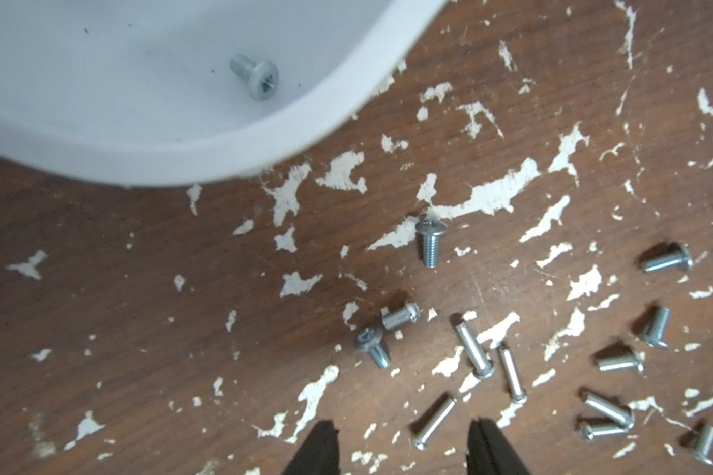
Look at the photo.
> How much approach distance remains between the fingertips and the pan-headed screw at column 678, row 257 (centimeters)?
around 5.5 cm
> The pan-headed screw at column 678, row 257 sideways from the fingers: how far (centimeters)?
right: 10.9 cm
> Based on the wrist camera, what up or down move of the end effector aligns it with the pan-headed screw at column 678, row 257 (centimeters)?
up: 2.3 cm
